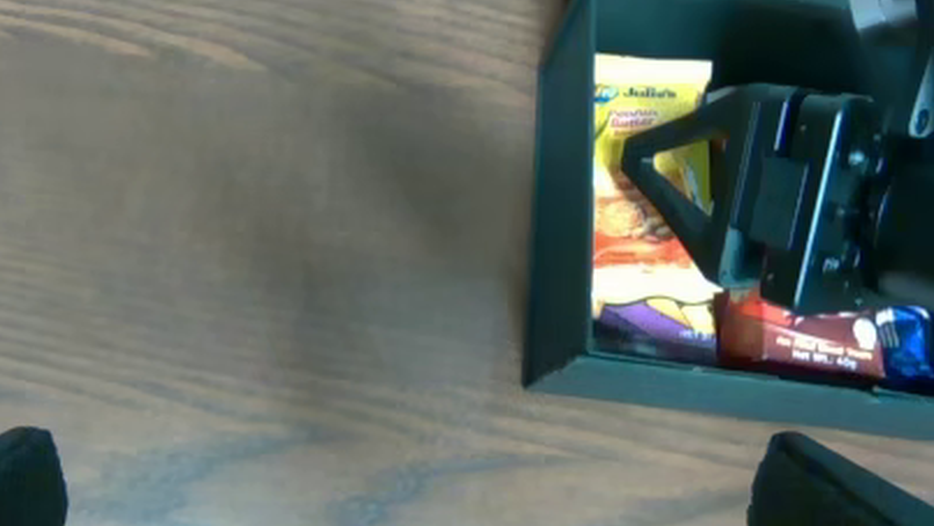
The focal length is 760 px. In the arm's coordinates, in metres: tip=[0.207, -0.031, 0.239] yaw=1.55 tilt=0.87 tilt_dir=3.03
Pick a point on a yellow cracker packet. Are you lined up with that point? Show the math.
Yellow cracker packet: at (652, 288)
Spot straight below the gripper: (331, 514)
Gap right in the picture ~ 0.140 m
Gap up in the picture ~ 0.096 m
Picture right, in the arm's axes = (cos(yaw), sin(yaw)) = (cos(1.55), sin(1.55)) = (0.021, 1.000)
Picture up, in the arm's axes = (-sin(yaw), cos(yaw)) = (-1.000, 0.021)
Move = gap right * picture right + gap up * picture up = 0.140 * (0.021, 1.000) + 0.096 * (-1.000, 0.021) = (-0.093, 0.142) m
New position = tip + move = (0.207, -0.031) + (-0.093, 0.142) = (0.114, 0.111) m
Length of the move = sqrt((-0.093)**2 + 0.142**2) = 0.170 m
Lined up (within 0.02 m)? 0.170 >= 0.02, so no
